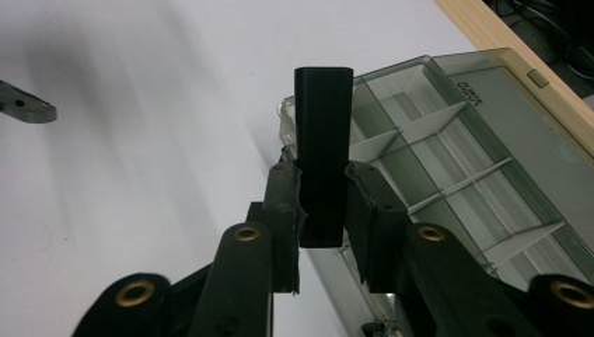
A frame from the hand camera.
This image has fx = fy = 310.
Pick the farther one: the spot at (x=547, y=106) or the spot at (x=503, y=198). The spot at (x=547, y=106)
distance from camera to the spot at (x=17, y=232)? 18.3 cm
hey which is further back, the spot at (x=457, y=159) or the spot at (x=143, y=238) The spot at (x=457, y=159)
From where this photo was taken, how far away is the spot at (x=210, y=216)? 20.2 cm
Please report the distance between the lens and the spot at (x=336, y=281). 19.5 cm
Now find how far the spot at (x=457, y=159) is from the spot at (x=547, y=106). 12.7 cm
